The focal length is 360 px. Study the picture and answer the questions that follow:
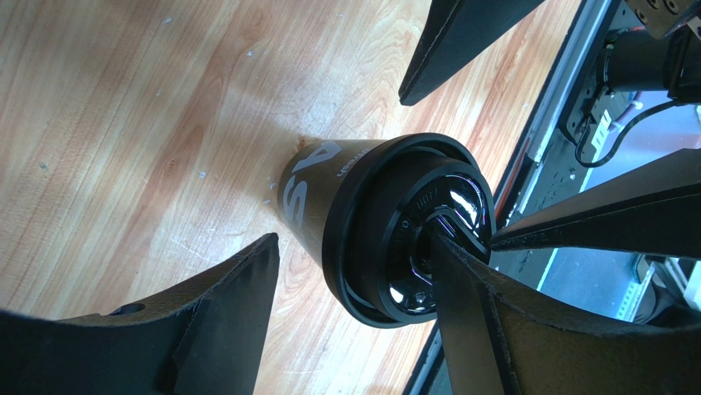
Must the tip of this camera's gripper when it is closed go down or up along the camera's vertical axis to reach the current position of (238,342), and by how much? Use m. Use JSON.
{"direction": "down", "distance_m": 0.020}

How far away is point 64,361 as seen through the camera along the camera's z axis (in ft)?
0.145

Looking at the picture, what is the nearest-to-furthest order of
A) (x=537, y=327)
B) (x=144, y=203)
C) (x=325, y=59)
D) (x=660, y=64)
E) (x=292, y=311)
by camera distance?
(x=537, y=327) < (x=144, y=203) < (x=325, y=59) < (x=292, y=311) < (x=660, y=64)

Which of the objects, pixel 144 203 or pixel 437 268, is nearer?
pixel 437 268

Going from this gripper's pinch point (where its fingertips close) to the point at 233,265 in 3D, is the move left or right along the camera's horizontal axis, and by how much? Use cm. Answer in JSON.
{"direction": "left", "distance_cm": 3.6}

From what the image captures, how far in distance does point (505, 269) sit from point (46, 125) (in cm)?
39.2

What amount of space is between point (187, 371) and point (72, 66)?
5.88 inches

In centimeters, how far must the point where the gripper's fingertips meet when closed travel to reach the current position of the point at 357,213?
2.1

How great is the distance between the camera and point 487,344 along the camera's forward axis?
0.084m

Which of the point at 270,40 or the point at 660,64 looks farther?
the point at 660,64

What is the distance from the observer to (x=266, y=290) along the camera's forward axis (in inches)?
5.02

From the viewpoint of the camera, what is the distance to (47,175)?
153 mm

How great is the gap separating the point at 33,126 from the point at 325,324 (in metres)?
0.202

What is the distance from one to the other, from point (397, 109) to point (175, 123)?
0.478 feet

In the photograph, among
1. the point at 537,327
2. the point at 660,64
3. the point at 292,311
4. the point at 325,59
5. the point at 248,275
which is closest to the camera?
the point at 537,327

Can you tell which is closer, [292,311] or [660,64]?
[292,311]

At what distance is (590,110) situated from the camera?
398 mm

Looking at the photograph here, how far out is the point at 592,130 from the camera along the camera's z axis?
0.413 metres

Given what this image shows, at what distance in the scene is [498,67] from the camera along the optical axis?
309mm

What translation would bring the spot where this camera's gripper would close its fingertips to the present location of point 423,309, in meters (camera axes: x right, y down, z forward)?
(0.029, 0.026, -0.001)

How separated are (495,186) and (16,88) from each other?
343 millimetres

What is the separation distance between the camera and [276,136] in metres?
0.208

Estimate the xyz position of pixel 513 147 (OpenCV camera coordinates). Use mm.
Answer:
(157, -52, 350)

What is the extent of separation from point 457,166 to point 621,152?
19.69 inches

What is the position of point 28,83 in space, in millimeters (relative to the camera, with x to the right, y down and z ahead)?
(-133, -48, 143)

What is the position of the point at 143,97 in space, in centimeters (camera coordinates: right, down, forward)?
(-10.0, -4.9, 16.6)

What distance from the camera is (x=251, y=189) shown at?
0.207 m
